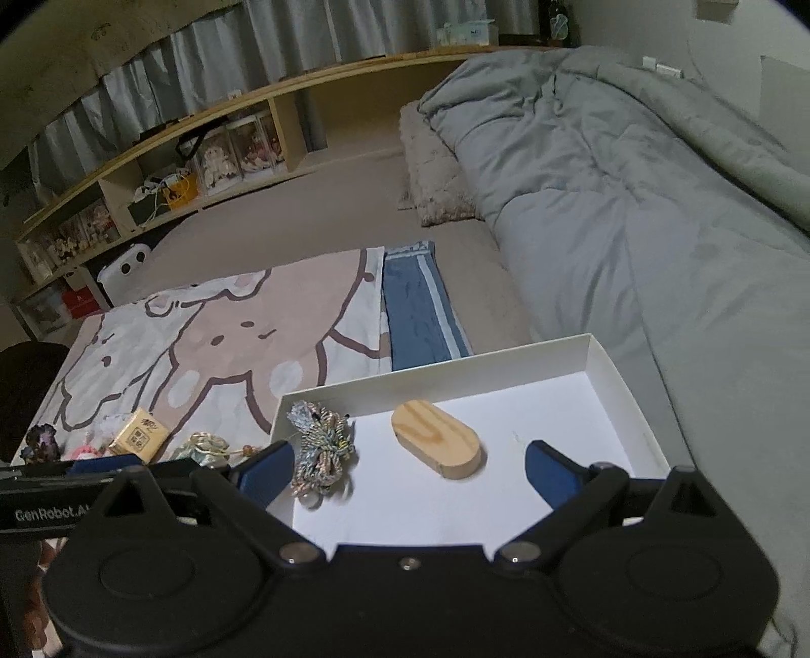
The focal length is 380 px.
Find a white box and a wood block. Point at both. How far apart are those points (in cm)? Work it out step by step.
White box: pixel (563, 394), depth ≈ 34.8 cm
Wood block: pixel (429, 433), depth ≈ 32.2 cm
Gap in the image plane ≈ 13.7 cm
Depth gap = 34.8 - 32.2 = 2.6 cm
Total distance = sqrt(gap in the image plane^2 + depth gap^2) = sqrt(13.7^2 + 2.6^2) = 13.9 cm
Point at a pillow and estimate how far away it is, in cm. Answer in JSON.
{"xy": [440, 193], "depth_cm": 68.1}
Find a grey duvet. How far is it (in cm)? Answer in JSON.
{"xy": [645, 215], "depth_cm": 34.3}
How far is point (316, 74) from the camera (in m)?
0.786
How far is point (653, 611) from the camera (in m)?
0.036
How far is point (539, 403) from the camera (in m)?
0.346
